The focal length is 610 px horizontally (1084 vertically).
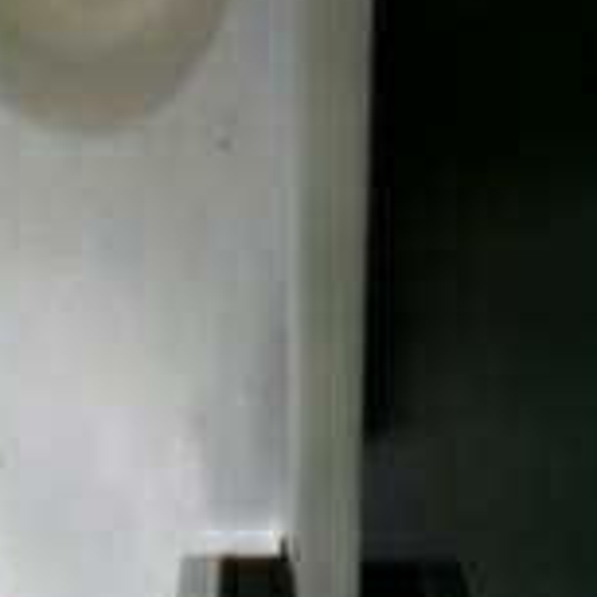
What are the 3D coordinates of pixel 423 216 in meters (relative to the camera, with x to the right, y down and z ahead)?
(0.022, -0.008, 0.111)

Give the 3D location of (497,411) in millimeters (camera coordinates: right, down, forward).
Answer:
(38, 12, 121)

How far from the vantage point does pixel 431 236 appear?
11.2 centimetres

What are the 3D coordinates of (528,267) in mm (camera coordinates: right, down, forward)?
(42, -3, 114)

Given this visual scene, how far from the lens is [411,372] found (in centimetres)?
11.8

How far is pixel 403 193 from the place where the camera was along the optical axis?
0.362 feet

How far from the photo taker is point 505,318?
0.382 feet

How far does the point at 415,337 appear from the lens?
0.12 metres

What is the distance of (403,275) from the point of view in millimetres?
114

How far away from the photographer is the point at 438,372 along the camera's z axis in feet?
0.39

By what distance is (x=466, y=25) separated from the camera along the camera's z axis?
10.4 centimetres

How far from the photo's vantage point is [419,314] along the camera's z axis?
0.380 ft
